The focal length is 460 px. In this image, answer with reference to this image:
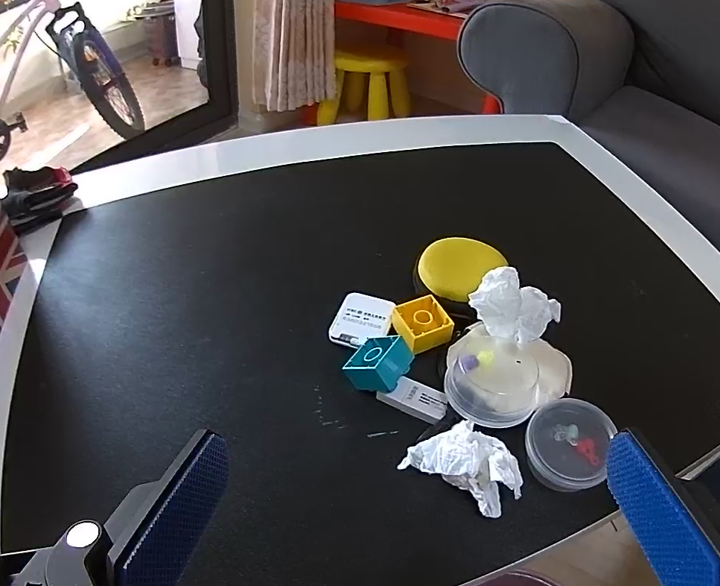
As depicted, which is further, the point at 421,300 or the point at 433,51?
the point at 433,51

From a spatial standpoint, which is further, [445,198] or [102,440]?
[445,198]

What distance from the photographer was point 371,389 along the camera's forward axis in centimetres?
28.2

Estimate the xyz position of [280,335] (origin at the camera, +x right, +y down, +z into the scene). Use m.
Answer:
(-0.058, 0.030, 0.327)

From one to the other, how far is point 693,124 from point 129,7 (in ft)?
5.75

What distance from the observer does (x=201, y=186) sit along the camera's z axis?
1.557ft

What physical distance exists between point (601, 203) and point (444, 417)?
13.67 inches

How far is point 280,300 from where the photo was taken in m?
0.35

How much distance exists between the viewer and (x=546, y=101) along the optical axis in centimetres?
66.5

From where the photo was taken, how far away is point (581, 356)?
1.020 feet

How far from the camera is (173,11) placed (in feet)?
6.11

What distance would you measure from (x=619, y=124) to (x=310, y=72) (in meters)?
0.98

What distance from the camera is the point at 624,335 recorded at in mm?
325

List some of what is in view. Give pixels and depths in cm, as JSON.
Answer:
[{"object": "table", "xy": [280, 153], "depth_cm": 52.2}, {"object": "lidded tub", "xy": [566, 449], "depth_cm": 23.8}, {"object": "yellow disc", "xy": [461, 267], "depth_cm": 33.8}]

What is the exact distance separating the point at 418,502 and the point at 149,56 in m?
2.79

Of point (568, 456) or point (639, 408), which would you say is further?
point (639, 408)

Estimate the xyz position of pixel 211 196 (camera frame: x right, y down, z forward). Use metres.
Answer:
(-0.158, -0.101, 0.459)

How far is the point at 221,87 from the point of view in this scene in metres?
1.45
